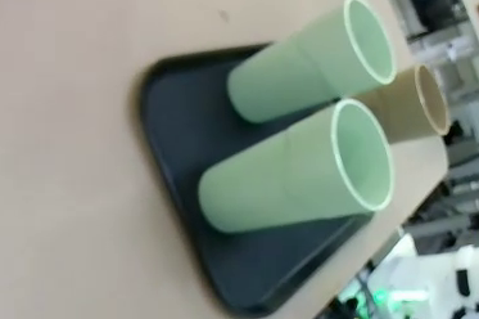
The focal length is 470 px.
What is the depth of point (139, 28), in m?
0.402
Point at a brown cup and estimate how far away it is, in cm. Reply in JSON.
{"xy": [411, 109], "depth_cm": 47.9}
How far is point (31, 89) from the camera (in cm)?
31.2
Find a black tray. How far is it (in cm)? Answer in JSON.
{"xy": [194, 129], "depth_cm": 43.3}
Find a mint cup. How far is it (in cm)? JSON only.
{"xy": [325, 167], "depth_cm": 32.1}
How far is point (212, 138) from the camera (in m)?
0.450
